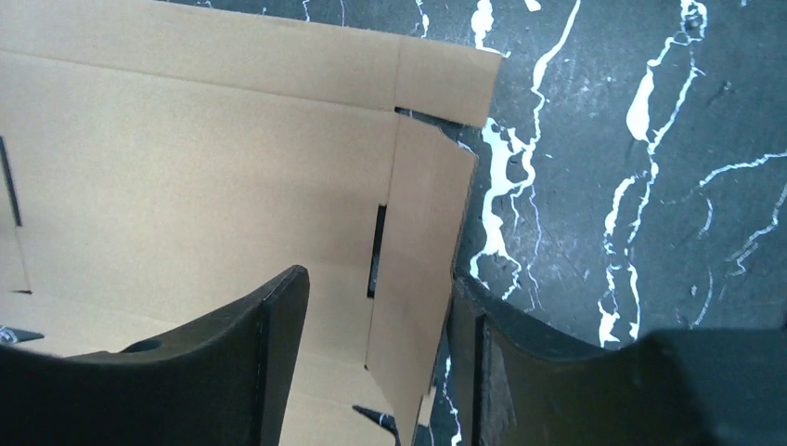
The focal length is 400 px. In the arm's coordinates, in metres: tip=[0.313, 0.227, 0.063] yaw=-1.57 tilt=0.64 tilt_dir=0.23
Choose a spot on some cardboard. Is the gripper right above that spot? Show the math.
Cardboard: at (214, 149)
Spot straight below the gripper: (391, 243)
Gap right in the image ≈ -0.083 m
Gap up in the image ≈ 0.043 m
Image right, in the arm's axes = (cos(yaw), sin(yaw)) = (cos(-1.57), sin(-1.57)) = (0.001, -1.000)
Image up, in the arm's axes = (-sin(yaw), cos(yaw)) = (1.000, 0.001)
Move = gap right × image right + gap up × image up = -0.083 × (0.001, -1.000) + 0.043 × (1.000, 0.001) = (0.043, 0.083) m
New position = tip + move = (0.313, 0.227) + (0.043, 0.083) = (0.356, 0.310) m
Length of the move = √(0.043² + 0.083²) = 0.093 m
Lined up (within 0.02 m)? 0.093 ≥ 0.02, so no
